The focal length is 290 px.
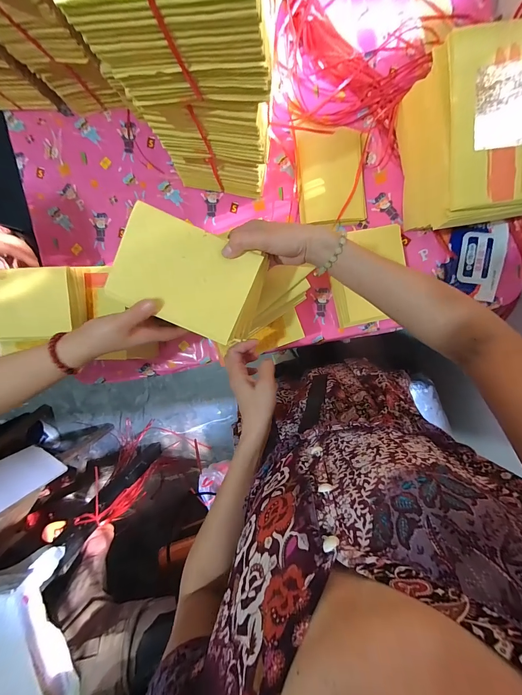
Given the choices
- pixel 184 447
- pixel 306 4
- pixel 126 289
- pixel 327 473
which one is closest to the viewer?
pixel 327 473

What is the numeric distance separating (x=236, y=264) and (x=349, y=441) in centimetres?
24.0

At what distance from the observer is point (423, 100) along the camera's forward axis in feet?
1.561

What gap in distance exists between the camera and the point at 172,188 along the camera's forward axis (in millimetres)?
603

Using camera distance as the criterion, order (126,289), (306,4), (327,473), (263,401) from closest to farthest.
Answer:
(327,473), (126,289), (263,401), (306,4)

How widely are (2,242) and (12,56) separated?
290mm

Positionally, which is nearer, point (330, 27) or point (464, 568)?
point (464, 568)

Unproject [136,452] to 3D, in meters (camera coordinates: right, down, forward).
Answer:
(-0.608, 0.514, 1.403)

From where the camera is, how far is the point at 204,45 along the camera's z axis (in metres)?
0.270

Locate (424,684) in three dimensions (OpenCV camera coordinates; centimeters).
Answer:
(7.3, 15.0, 12.8)

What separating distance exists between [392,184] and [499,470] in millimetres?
557

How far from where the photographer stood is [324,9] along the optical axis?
1.795 ft

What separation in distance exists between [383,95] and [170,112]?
0.428 m

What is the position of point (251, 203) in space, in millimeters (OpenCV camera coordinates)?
(-21, -299, 600)

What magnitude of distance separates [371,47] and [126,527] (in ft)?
5.994

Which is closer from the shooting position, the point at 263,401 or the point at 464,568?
the point at 464,568

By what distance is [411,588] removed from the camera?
166 mm

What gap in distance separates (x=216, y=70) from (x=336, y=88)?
1.303 feet

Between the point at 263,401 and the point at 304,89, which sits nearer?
the point at 263,401

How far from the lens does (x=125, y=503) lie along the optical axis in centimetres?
105.9

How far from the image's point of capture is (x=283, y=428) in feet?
1.464

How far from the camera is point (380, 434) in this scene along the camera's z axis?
29.3 centimetres

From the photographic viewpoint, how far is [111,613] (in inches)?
32.10
